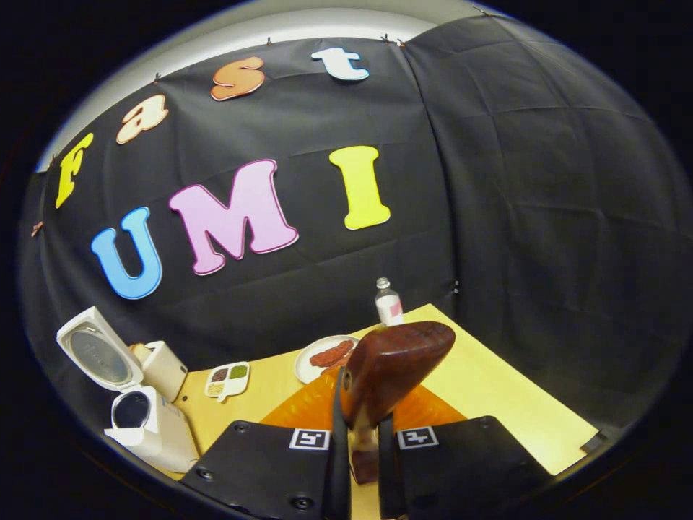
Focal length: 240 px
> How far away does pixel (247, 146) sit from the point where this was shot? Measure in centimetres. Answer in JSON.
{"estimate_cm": 62.6}
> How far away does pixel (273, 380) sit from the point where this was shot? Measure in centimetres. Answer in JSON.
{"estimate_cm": 53.7}
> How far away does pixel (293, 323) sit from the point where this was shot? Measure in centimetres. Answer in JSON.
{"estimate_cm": 76.8}
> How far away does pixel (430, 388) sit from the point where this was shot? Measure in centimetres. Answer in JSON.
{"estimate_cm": 39.9}
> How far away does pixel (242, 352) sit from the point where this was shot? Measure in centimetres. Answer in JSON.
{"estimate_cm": 73.5}
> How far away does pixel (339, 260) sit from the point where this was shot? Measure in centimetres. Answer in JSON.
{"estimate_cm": 78.6}
